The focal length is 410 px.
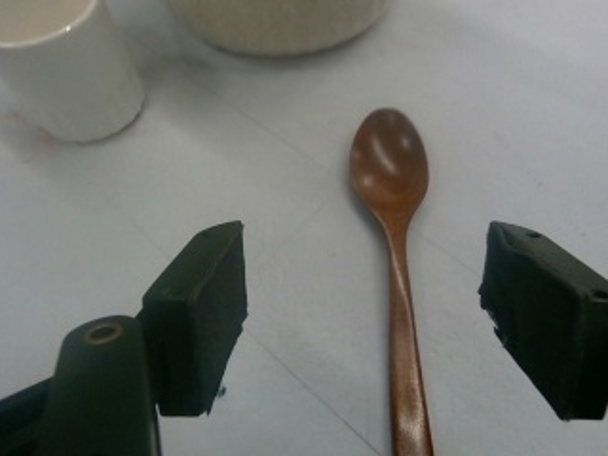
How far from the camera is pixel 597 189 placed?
21.9cm

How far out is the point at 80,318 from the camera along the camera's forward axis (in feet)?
0.646

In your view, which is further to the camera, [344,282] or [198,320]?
[344,282]

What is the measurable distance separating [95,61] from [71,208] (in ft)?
0.253

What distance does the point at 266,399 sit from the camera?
17.6 cm

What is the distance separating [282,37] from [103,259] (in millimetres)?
159

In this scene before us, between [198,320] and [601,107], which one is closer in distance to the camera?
[198,320]

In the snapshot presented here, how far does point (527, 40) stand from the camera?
0.280 meters

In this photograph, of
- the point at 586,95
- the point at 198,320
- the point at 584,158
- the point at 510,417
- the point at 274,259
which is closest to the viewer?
the point at 198,320

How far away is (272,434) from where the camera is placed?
0.555 ft

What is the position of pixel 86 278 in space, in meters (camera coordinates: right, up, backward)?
(-0.106, -0.025, -0.207)

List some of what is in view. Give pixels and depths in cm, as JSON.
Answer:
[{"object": "small white cup", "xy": [57, 65], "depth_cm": 20.0}, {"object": "brown wooden spoon", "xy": [396, 249], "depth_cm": 19.9}]

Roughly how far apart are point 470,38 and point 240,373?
0.867 ft

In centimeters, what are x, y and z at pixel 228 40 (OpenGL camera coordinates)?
(-4.6, 11.5, -25.5)

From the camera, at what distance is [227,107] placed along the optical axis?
0.851 feet

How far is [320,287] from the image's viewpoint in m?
0.199

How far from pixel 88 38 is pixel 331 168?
13.4cm

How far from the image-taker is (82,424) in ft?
0.170
